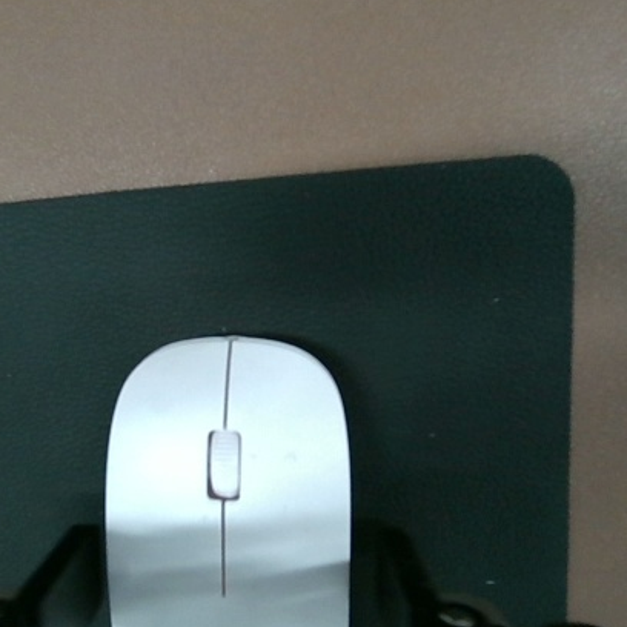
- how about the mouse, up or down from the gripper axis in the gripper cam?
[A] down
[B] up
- B
